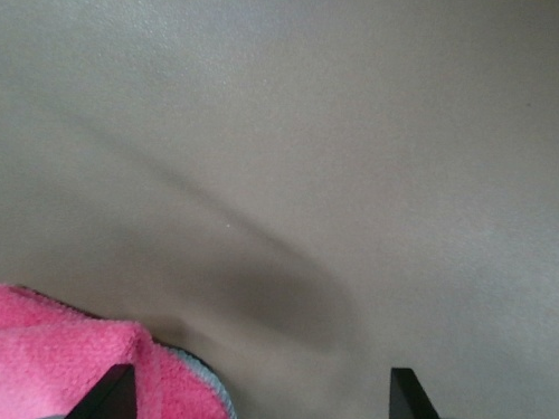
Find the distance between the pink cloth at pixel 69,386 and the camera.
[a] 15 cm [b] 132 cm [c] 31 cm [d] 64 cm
a
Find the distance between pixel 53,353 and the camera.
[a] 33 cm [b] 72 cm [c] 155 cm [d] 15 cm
d
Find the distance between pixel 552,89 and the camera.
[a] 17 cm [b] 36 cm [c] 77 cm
a
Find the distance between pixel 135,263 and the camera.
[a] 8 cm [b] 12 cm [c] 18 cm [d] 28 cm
c
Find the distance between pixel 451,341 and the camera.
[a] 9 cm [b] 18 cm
b
